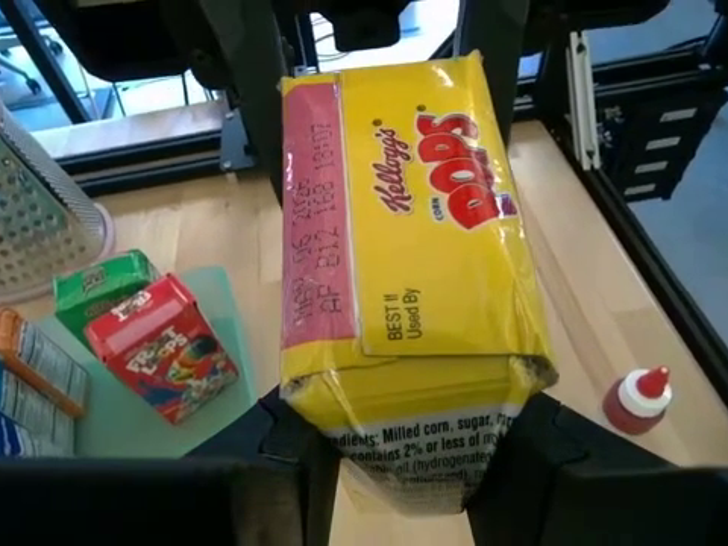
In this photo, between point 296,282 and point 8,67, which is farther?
point 8,67

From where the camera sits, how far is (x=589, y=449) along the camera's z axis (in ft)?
0.20

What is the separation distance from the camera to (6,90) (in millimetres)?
2459

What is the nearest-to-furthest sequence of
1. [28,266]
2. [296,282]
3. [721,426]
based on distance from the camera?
1. [296,282]
2. [721,426]
3. [28,266]

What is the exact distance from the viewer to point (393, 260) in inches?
2.88

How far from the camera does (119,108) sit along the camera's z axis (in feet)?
7.36

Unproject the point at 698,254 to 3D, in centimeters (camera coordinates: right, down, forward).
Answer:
(100.5, -5.7, 150.3)

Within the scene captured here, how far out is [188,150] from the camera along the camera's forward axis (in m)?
0.66

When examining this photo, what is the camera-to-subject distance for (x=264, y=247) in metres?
0.55

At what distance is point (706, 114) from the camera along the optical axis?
2.190ft

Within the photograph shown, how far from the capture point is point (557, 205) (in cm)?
55.4

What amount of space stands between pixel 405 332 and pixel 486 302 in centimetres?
1.2

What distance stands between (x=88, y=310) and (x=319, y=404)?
1.182 ft

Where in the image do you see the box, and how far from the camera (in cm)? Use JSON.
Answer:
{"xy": [410, 244], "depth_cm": 7.4}

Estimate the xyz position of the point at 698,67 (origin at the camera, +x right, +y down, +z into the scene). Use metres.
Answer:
(0.438, -0.270, 0.657)

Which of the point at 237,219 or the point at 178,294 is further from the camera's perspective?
the point at 237,219

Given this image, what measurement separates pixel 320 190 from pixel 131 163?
2.186 ft

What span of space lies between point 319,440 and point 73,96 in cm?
239.6
